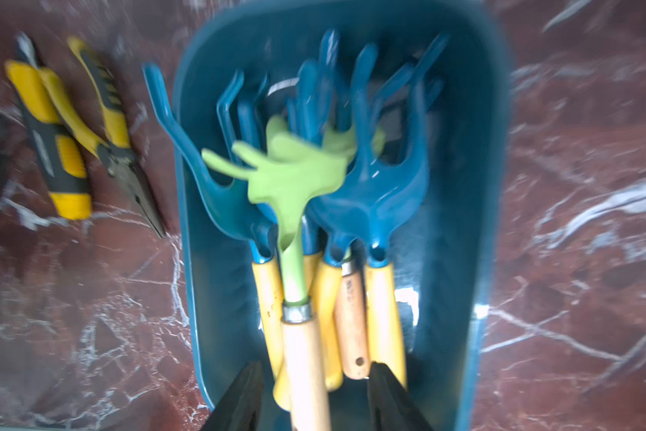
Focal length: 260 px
For alignment with the dark teal plastic storage box seen at (262, 36), what lateral step should the arm take?
Options: 2.8 cm left | 2.8 cm right
2.8 cm left
For alignment with the wooden handle seen at (303, 362), what lateral step should the arm take?
0.7 cm left
Work out whether, in its camera frame, the gripper shifts up or down to point straight at the dark teal plastic storage box seen at (262, 36).
Options: up | down
up
Quick one: depth of the wooden handle seen at (303, 362)?
Options: 20.6 cm | 14.6 cm | 29.0 cm | 10.4 cm
14.6 cm
Depth to the dark teal plastic storage box seen at (262, 36), please.
Options: 56.1 cm | 113.2 cm | 13.8 cm | 27.8 cm
13.8 cm
